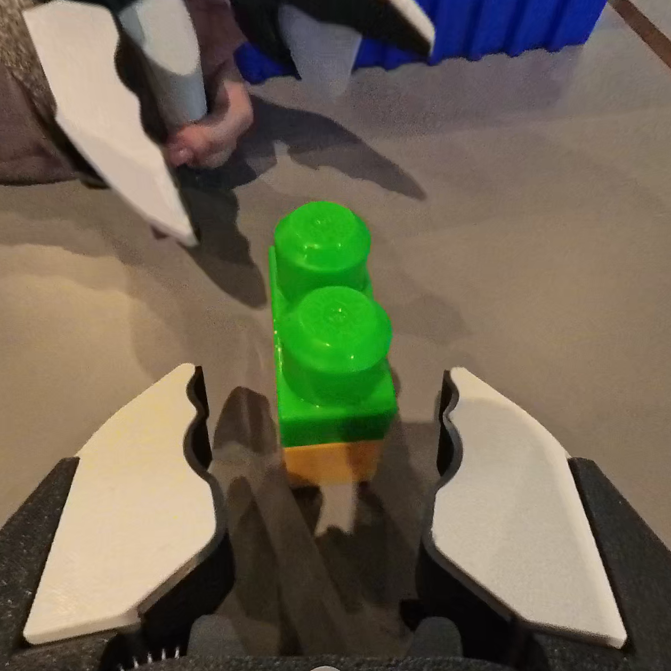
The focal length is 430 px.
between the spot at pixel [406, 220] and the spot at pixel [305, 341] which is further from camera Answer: the spot at pixel [406, 220]
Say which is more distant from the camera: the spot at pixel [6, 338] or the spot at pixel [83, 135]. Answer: the spot at pixel [6, 338]
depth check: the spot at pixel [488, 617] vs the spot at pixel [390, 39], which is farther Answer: the spot at pixel [390, 39]
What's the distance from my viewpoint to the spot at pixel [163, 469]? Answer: about 8.1 centimeters
